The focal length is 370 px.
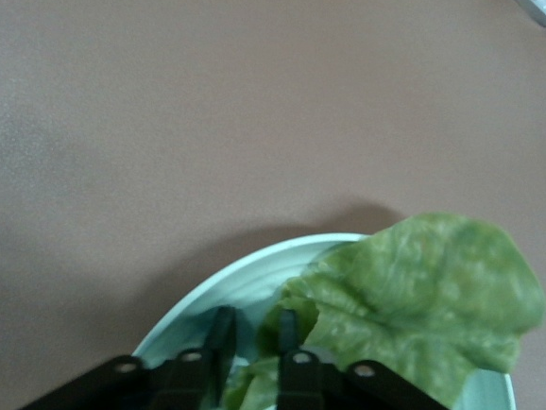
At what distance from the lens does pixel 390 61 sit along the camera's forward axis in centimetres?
19.8

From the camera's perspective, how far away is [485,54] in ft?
0.723

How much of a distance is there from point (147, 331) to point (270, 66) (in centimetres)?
13.1

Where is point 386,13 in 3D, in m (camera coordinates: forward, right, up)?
(0.199, 0.063, 0.105)

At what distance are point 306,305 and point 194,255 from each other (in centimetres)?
5.3

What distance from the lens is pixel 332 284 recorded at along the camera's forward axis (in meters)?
0.152

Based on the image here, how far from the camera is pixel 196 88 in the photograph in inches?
6.45

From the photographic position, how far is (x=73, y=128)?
147 mm

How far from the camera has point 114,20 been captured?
154 mm

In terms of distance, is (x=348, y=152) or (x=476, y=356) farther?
(x=348, y=152)

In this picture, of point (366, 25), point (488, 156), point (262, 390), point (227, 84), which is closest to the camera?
point (262, 390)

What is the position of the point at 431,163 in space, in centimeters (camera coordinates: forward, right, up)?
(20.3, 8.9, 2.3)

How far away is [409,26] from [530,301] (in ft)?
0.505

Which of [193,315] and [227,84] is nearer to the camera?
[193,315]

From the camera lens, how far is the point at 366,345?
0.150 meters

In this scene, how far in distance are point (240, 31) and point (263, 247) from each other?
0.102 metres

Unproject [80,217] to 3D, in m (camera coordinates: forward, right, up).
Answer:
(0.146, -0.076, -0.005)

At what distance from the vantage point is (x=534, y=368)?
0.721 ft

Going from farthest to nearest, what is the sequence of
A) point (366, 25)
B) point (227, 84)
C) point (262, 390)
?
1. point (366, 25)
2. point (227, 84)
3. point (262, 390)

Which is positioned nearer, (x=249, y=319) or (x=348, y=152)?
(x=249, y=319)

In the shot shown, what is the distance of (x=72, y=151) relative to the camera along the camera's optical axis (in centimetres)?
14.7

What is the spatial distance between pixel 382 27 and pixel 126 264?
0.176 m

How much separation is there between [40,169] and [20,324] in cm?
5.9
